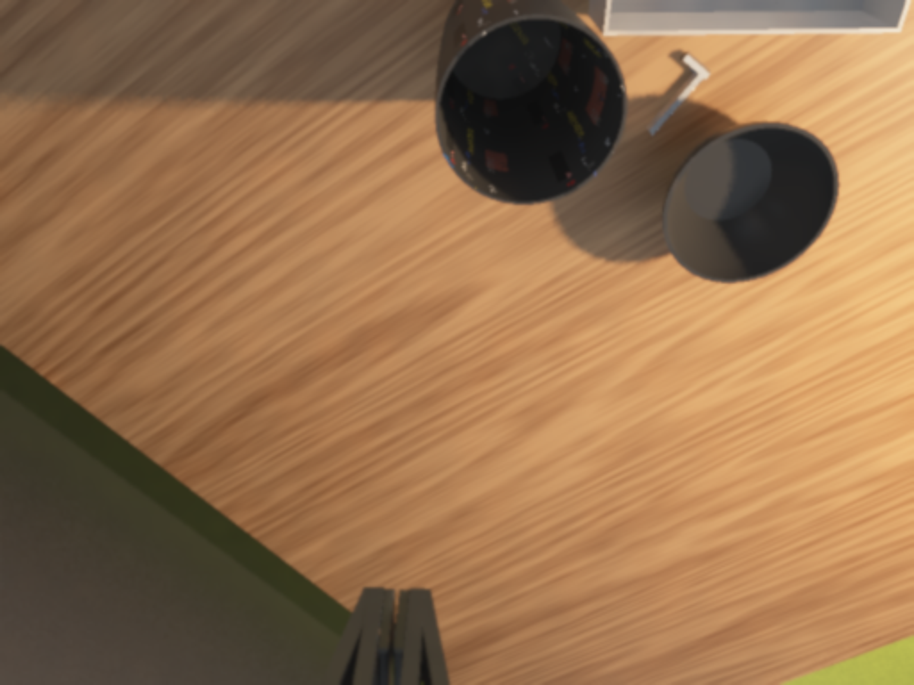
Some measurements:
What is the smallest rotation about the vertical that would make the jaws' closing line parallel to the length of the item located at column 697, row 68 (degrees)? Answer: 55
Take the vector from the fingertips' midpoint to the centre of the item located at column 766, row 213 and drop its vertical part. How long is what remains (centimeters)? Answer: 20.1
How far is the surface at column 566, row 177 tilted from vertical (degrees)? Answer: 2
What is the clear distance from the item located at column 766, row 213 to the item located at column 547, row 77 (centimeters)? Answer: 7.7
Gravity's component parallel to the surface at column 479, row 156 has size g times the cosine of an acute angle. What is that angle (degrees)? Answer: 3
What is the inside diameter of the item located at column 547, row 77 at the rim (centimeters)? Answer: 7.6
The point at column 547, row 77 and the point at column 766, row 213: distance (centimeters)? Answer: 16.3
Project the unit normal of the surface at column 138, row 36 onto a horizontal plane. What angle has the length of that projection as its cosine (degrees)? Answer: 90
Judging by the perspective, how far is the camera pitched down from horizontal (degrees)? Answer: 54
